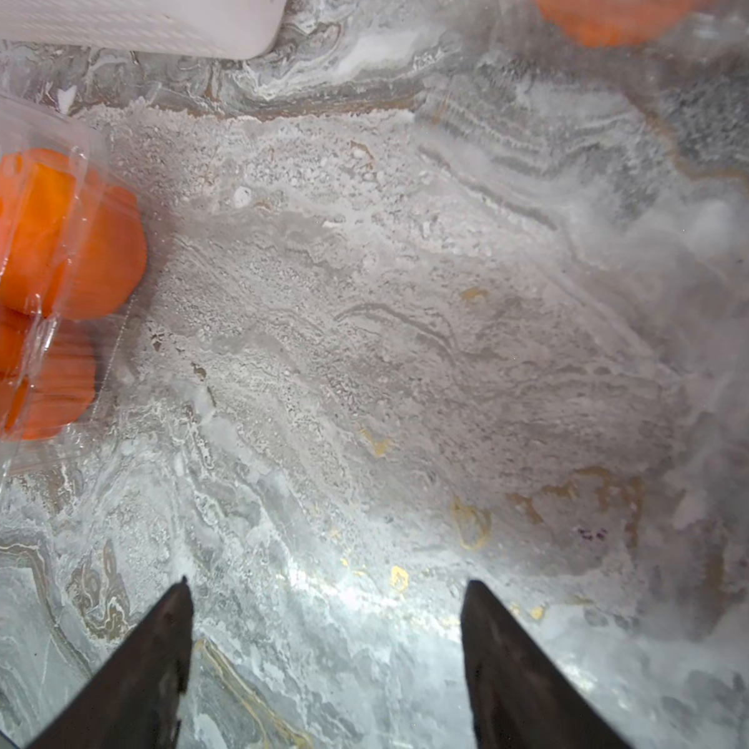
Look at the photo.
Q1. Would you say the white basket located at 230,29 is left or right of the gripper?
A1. left

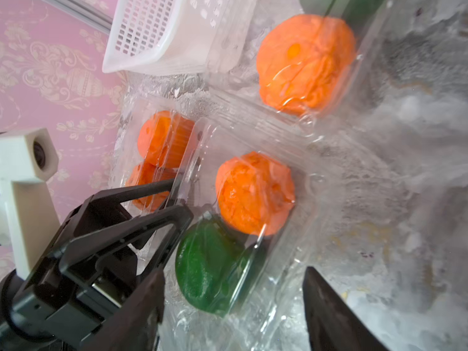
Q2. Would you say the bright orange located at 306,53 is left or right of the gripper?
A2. right

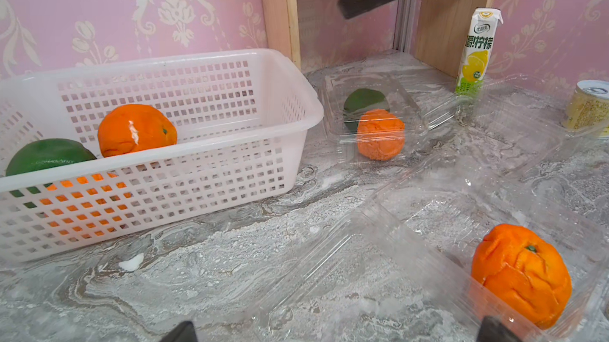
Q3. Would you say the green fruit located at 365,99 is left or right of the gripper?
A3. right

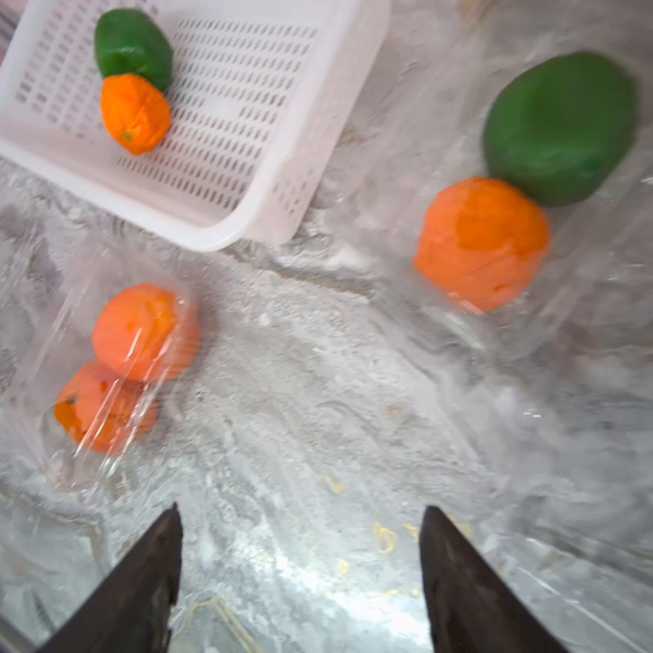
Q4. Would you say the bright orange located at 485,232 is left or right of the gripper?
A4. right

